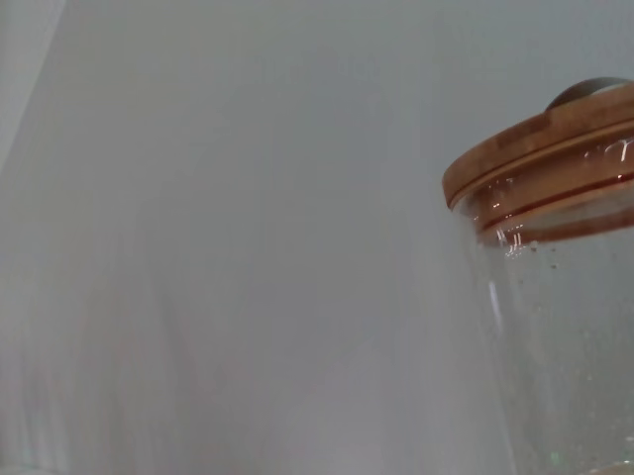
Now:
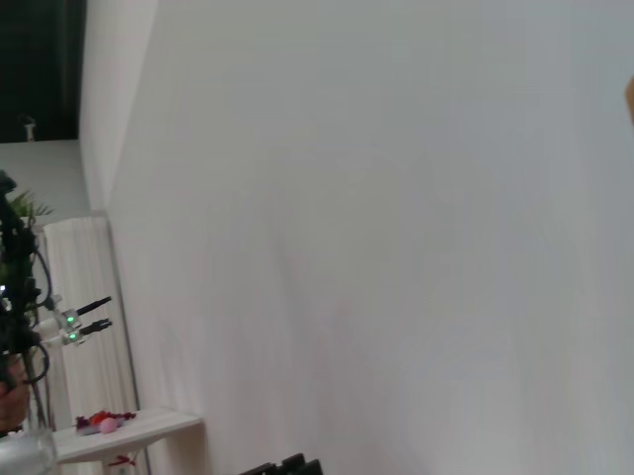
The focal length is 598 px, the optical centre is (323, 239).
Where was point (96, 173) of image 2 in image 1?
out of view
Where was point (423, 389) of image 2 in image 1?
[294, 439]
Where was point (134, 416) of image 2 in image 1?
out of view
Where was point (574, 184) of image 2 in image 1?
[427, 251]
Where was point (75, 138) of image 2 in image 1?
out of view
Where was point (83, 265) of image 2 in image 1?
out of view
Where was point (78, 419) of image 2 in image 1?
out of view
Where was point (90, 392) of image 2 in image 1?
out of view
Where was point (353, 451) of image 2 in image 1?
out of view
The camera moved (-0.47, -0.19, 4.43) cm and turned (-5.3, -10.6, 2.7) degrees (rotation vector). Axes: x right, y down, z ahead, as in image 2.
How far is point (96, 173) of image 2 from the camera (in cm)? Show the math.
Match in image 1: out of view, so can't triangulate
Depth by eye ≈ 312.5 cm
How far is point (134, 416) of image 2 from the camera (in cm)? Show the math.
Match in image 1: out of view, so can't triangulate
Depth by eye ≈ 205.5 cm
